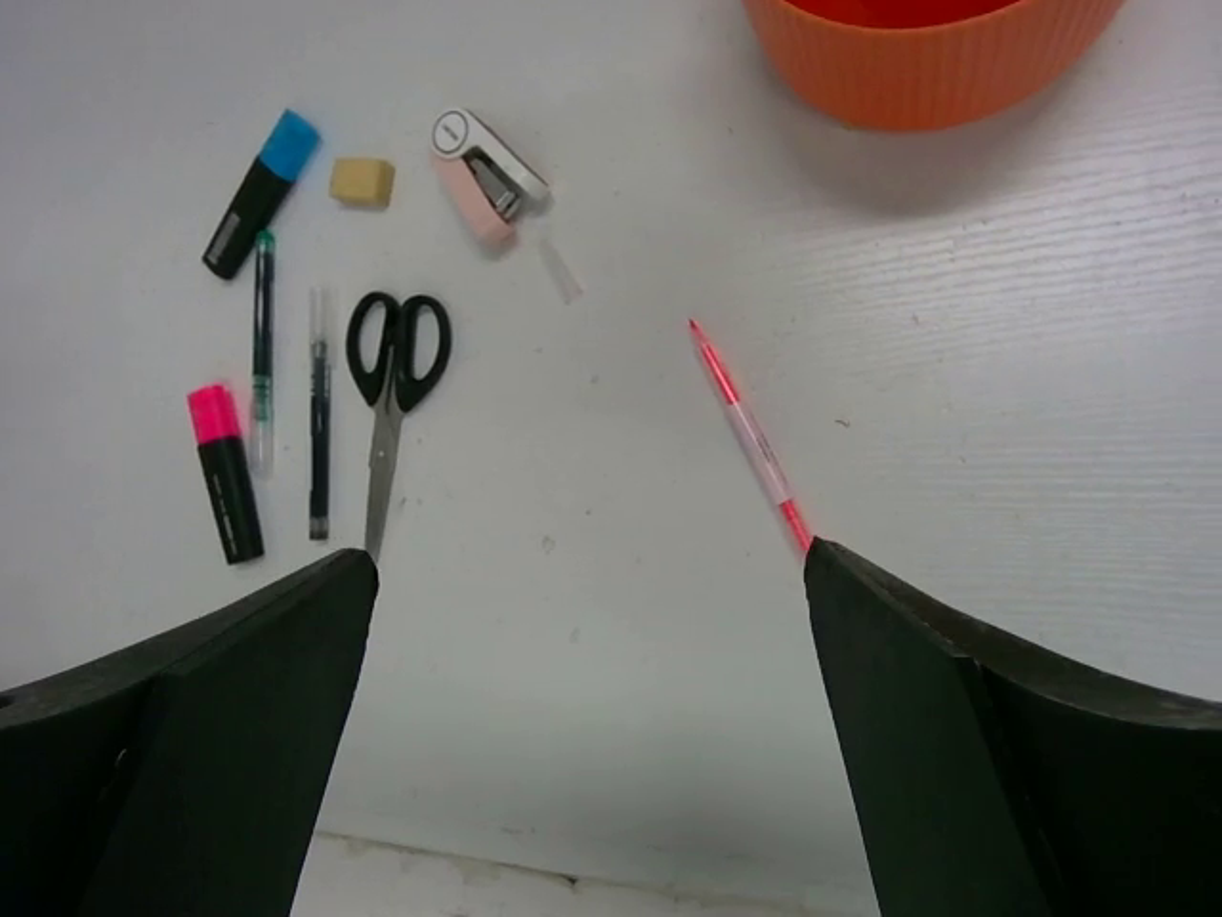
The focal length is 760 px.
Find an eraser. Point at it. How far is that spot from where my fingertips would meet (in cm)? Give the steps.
Where the fingertips would meet: pixel (588, 561), depth ~ 14.9 cm
Eraser: pixel (363, 182), depth ~ 40.6 cm
Forward = object depth - fingertip depth = 40.6 - 14.9 = 25.7 cm
Right of the fingertips ~ -13.1 cm
Down from the fingertips ~ -17.1 cm
Distance = sqrt(forward**2 + right**2 + down**2) = sqrt(25.7**2 + (-13.1)**2 + (-17.1)**2) = 33.5 cm
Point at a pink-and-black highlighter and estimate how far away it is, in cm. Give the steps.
Pixel: (214, 411)
Opposite edges: (208, 386), (245, 560)
Apparent size = sqrt((245 - 208)**2 + (560 - 386)**2) = 178 px
True size ~ 10.5 cm
Distance from the camera = focal length * true size / apparent size = 760 * 10.5 / 178 = 44.8 cm
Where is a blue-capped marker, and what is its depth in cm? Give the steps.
Pixel: (273, 172)
Opposite edges: (213, 270), (305, 120)
Apparent size = sqrt((305 - 213)**2 + (270 - 120)**2) = 176 px
True size ~ 10.4 cm
Distance from the camera = focal length * true size / apparent size = 760 * 10.4 / 176 = 44.9 cm
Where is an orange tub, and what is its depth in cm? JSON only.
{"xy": [892, 65], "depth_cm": 24.5}
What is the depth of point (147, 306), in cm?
48.2
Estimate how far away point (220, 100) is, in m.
0.47
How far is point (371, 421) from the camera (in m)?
0.41
